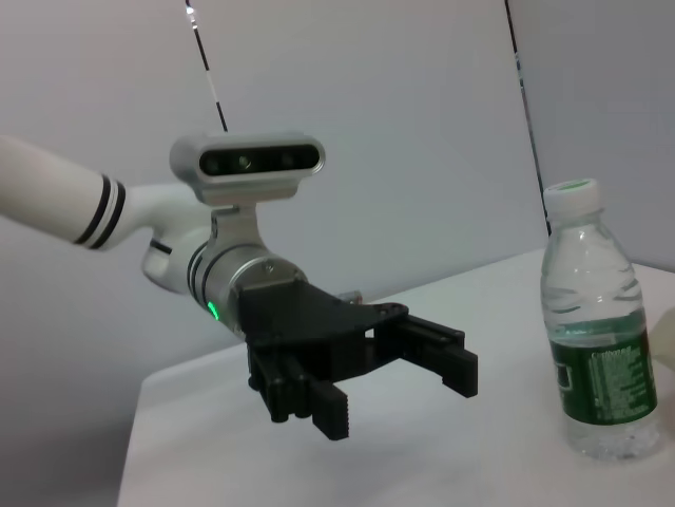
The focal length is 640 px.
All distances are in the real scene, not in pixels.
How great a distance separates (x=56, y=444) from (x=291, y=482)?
50.0 cm

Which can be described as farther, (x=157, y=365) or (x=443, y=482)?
(x=157, y=365)

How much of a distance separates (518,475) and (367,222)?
498mm

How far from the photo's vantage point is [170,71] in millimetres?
796

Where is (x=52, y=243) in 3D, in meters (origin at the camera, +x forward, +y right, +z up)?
(0.795, -0.360, 0.014)

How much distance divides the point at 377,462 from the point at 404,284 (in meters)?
0.440

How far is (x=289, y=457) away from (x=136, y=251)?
0.409m

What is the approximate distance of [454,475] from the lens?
445 mm

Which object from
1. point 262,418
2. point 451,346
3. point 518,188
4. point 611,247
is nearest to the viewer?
point 451,346

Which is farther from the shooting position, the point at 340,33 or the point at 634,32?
the point at 340,33

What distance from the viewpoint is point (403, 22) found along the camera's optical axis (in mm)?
833

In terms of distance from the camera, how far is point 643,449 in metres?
0.416

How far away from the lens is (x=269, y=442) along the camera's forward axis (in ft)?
1.833

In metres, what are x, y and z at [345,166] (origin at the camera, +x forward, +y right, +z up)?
(0.859, 0.001, 0.119)

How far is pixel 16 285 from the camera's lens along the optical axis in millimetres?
798

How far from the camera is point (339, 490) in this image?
1.515ft

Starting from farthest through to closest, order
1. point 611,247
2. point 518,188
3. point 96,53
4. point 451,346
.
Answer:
point 518,188, point 96,53, point 611,247, point 451,346

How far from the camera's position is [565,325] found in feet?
1.308

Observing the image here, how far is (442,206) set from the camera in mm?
893

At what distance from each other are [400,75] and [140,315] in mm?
464

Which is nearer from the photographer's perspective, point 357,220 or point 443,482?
point 443,482

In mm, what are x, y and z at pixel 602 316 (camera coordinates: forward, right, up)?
(386, 155, -37)

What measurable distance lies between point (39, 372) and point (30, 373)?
0.037 feet
